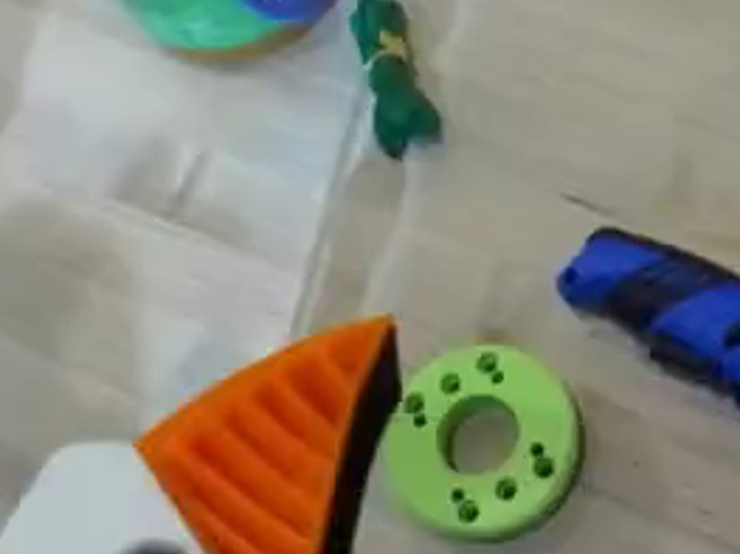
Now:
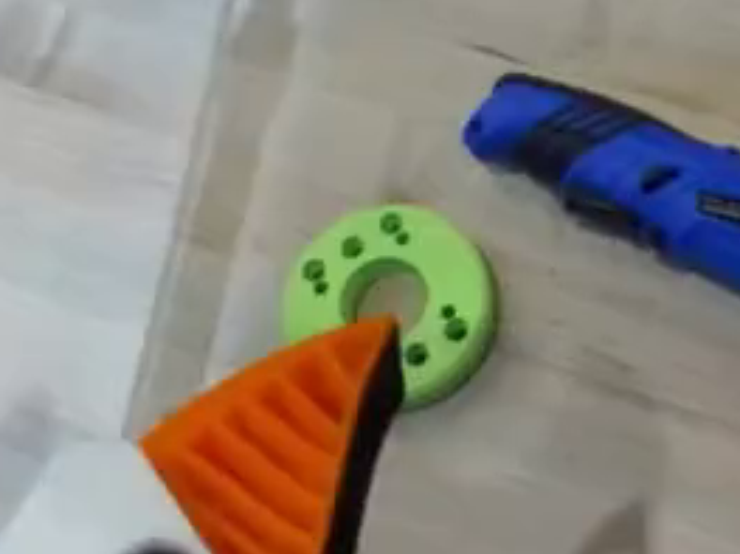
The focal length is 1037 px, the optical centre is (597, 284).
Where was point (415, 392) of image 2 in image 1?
[498, 522]
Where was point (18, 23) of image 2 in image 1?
[155, 160]
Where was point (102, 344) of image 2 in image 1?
hidden
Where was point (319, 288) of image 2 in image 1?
[418, 420]
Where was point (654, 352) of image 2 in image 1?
[728, 496]
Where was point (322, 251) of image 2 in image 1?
[422, 386]
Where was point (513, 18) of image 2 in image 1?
[606, 173]
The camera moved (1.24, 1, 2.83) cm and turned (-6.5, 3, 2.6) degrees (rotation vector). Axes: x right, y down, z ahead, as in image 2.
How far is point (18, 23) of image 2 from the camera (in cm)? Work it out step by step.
Same point in image 1: (155, 160)
Lens distortion: small
Corrected for the turn = (155, 160) rotated by (6.5, -3, -2.6) degrees = (72, 56)
Parallax in x = 72 - 18 = 54 px
Pixels from centre = 72 - 597 = -525 px
Depth = (focal length * move right - pixels from centre * move ahead) / parallax = (1037 * 1.24 - (-525) * 2.83) / 54 = (1285.88 - (-1485.75)) / 54 = 2771.63 / 54 = 51.3 cm
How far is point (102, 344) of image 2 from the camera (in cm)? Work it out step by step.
Same point in image 1: hidden, so can't triangulate
Depth by eye ~ 47.6 cm
